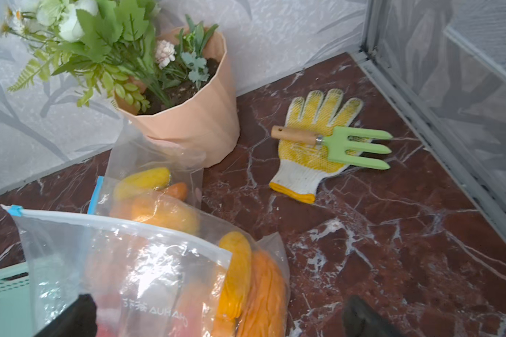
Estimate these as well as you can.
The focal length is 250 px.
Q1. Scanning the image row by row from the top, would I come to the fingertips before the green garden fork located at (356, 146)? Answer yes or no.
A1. No.

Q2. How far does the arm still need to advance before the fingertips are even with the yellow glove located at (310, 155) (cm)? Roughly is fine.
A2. Roughly 33 cm.

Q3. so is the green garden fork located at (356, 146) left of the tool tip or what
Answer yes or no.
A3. No.

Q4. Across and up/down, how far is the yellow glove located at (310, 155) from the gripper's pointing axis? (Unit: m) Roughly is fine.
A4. To line the gripper up with the yellow glove located at (310, 155) in its own frame, it should move 0.16 m right and 0.09 m down.

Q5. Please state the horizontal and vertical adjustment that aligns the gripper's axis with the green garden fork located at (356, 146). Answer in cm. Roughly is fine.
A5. The gripper should go 23 cm right and 7 cm down.

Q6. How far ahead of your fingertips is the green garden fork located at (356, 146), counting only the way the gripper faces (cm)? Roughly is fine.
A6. 32 cm ahead.

